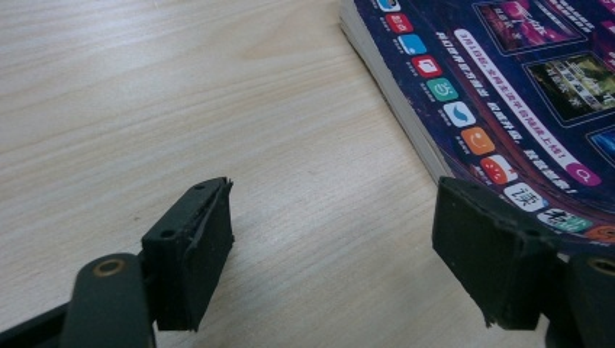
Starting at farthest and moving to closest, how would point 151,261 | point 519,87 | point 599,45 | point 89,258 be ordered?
1. point 599,45
2. point 519,87
3. point 89,258
4. point 151,261

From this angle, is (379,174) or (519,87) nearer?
(379,174)

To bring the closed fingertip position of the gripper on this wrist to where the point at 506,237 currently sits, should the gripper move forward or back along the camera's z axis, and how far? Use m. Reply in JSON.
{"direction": "back", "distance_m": 0.047}

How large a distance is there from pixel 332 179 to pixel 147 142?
0.247 ft

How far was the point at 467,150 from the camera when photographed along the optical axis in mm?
137

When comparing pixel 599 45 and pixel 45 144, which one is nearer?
pixel 45 144

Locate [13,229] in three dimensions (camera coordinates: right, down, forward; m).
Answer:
(-0.096, 0.018, 0.102)

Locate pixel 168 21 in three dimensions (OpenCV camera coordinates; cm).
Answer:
(-7.0, -7.8, 15.8)

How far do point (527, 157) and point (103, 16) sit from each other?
0.691 feet

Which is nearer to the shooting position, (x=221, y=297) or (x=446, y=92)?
(x=221, y=297)

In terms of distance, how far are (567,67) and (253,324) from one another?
0.21 metres

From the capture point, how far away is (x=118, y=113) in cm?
12.8

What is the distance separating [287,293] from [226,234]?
1.28 inches

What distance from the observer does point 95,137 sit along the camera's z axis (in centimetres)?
12.2

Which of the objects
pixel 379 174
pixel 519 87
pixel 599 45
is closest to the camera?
pixel 379 174

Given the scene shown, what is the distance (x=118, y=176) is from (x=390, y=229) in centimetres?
10.5

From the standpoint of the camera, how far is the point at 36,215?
0.10 metres

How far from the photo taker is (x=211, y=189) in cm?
8.4

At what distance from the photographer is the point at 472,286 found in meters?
0.08

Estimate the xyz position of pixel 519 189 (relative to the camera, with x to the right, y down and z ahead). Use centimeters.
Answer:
(8.9, 0.6, 13.1)

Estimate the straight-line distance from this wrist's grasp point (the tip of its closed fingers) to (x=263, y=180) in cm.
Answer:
2.9

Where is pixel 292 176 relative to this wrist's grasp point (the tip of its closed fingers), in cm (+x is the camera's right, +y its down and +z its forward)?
(-1.6, -0.7, 1.3)

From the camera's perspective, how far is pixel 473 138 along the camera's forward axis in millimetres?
140

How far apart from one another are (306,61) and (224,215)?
102 millimetres

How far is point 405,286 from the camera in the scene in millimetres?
112

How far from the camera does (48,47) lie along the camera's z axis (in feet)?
0.46

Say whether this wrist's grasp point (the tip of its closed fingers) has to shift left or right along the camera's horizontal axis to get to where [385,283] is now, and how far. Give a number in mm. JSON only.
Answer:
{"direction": "right", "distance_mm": 18}
